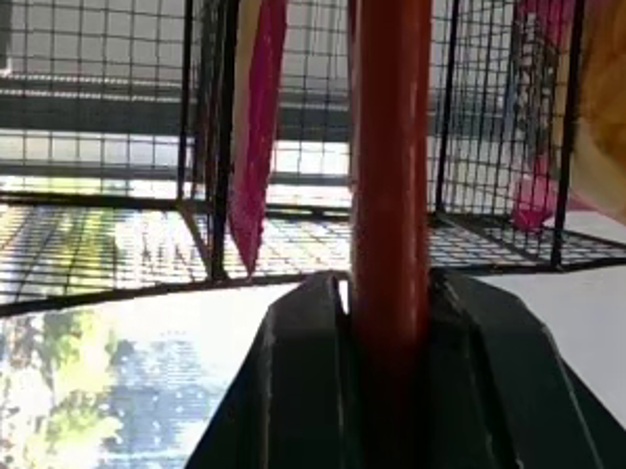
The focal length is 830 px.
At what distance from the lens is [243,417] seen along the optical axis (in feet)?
0.233

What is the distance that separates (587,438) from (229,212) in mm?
165

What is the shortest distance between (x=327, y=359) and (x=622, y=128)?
0.831ft

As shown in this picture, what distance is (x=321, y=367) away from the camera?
74 mm

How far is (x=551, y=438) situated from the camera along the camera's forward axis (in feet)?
0.216

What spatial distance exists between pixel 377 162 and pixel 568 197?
269 mm

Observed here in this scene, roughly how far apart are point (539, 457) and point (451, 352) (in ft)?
0.058

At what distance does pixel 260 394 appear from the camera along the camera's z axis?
0.072m

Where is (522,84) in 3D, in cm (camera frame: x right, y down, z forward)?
(9.4, -6.7, 36.8)

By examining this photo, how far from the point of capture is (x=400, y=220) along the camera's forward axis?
0.079m

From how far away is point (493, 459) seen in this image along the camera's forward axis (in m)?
0.067

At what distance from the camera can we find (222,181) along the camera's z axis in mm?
224

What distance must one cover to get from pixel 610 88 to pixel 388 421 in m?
0.250

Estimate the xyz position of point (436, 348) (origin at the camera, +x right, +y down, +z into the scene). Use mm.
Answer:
(12, 11, 81)

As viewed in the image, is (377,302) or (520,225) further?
(520,225)

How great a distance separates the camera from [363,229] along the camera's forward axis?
8.0 centimetres

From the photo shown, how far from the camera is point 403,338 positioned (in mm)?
80

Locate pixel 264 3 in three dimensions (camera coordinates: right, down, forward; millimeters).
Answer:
(-12, -59, 208)

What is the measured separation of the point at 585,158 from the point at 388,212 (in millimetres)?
252
